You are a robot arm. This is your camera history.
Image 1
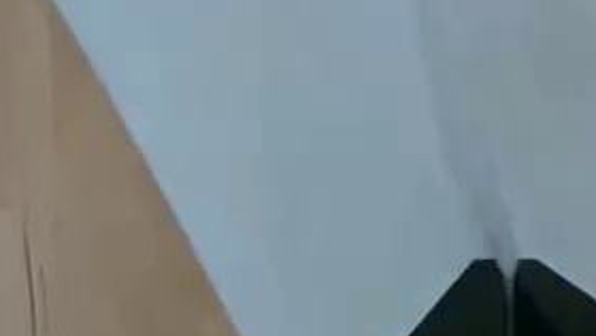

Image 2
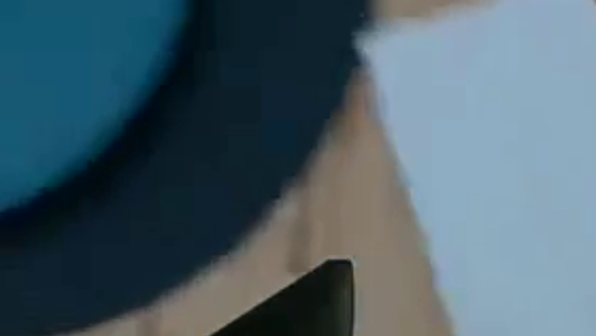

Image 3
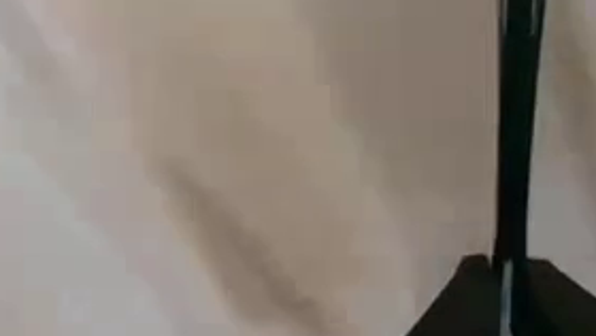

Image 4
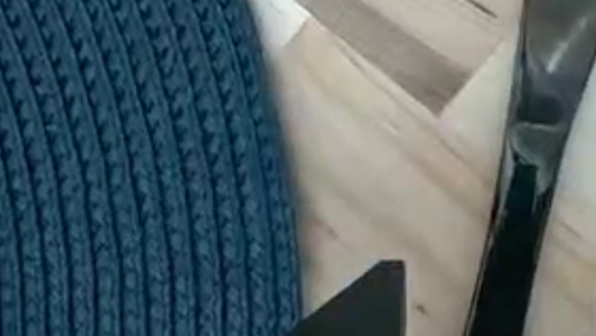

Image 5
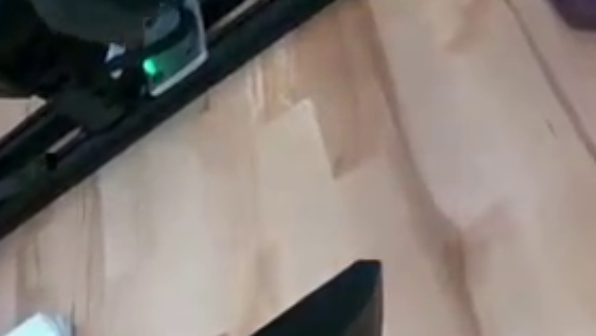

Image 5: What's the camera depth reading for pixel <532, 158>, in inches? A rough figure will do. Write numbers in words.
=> Twelve inches
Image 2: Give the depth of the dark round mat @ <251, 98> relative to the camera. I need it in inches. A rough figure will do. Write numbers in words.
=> Fifteen inches
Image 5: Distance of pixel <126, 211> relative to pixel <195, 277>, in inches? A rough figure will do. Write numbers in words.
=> Four inches
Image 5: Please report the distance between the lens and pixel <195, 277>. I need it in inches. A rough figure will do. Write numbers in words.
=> Seventeen inches
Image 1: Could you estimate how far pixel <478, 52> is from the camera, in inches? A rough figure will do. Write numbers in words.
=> Six inches
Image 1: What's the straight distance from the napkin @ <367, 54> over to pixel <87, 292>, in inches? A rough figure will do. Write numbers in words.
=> Four inches
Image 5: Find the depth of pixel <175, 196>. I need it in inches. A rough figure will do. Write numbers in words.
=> Nineteen inches
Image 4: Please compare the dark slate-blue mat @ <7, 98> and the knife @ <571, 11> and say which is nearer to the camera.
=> The knife
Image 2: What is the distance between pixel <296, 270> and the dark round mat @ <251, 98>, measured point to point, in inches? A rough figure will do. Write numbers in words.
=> Four inches
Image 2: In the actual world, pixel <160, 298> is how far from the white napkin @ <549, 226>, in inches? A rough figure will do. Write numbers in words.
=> Eight inches
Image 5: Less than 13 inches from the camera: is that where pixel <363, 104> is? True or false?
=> False
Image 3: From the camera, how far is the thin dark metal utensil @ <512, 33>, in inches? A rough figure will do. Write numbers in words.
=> Four inches
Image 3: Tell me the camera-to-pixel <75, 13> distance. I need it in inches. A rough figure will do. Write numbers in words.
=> Five inches
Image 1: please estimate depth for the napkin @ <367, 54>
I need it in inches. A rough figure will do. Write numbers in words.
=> Six inches
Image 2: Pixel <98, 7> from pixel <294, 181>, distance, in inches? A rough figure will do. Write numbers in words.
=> Seven inches
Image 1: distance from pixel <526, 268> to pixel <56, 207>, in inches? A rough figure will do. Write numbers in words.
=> Five inches
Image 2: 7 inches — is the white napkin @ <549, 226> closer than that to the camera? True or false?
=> False
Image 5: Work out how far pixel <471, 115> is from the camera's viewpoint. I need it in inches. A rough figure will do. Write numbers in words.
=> Fourteen inches
